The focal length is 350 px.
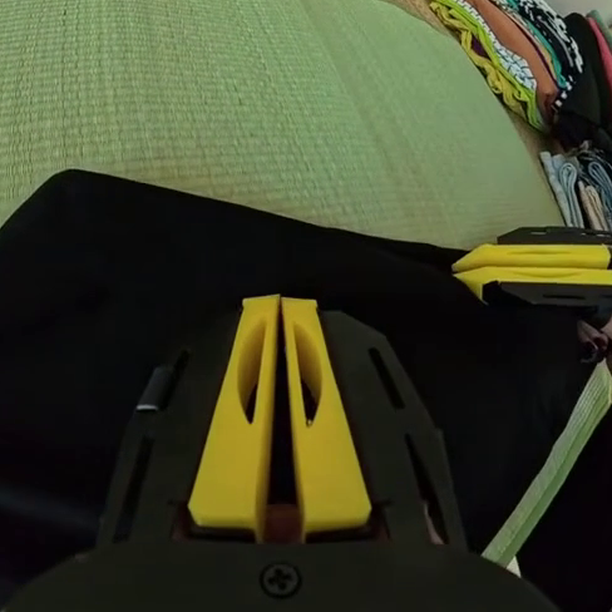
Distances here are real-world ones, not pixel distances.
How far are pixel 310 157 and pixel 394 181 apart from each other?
9.2 centimetres

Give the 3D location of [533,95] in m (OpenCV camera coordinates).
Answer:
(0.477, -0.432, 0.572)

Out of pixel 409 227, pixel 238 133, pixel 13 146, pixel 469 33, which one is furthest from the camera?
pixel 469 33

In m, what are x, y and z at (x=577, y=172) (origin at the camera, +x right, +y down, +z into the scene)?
(0.574, -0.280, 0.588)

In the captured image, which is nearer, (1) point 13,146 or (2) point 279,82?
(1) point 13,146

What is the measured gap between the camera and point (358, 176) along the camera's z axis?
0.949ft

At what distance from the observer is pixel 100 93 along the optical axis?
0.191m

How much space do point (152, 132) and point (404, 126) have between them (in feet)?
0.895

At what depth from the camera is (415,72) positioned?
0.426 metres

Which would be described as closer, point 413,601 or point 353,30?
point 413,601

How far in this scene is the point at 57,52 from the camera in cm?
17.8

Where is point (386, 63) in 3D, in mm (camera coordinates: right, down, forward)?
(109, -312, 389)

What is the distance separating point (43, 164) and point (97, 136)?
0.040 meters

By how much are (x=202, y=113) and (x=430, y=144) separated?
10.59 inches

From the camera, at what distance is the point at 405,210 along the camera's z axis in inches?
12.24

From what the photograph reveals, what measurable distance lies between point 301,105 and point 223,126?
0.084 meters

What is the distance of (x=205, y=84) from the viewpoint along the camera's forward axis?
236mm

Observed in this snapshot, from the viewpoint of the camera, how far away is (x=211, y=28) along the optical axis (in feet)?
0.844

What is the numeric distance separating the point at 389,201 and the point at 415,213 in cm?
3.3

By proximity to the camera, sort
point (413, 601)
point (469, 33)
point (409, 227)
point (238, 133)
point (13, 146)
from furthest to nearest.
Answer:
point (469, 33)
point (409, 227)
point (238, 133)
point (13, 146)
point (413, 601)

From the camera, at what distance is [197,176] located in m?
0.214

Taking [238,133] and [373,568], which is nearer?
[373,568]

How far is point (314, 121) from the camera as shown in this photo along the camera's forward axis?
282 mm
